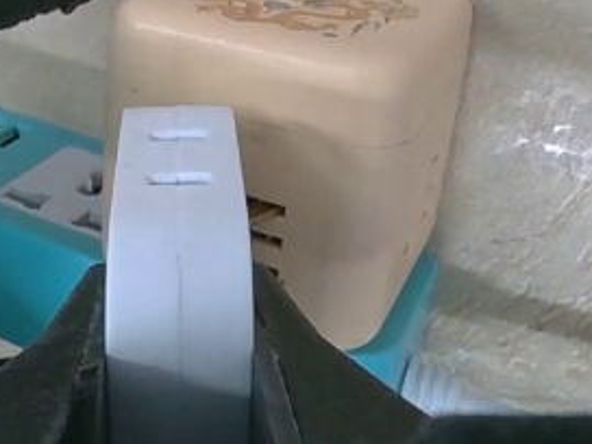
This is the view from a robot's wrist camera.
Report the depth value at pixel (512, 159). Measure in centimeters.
That's 20.6 centimeters.

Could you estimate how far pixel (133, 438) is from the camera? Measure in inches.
4.3 inches, roughly.

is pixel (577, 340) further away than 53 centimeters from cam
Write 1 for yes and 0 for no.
0

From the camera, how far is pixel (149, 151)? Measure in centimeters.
Looks like 13.0 centimeters.

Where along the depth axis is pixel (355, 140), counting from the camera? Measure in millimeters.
Close to 158 millimeters.

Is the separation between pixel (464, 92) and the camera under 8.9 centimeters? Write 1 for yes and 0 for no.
0

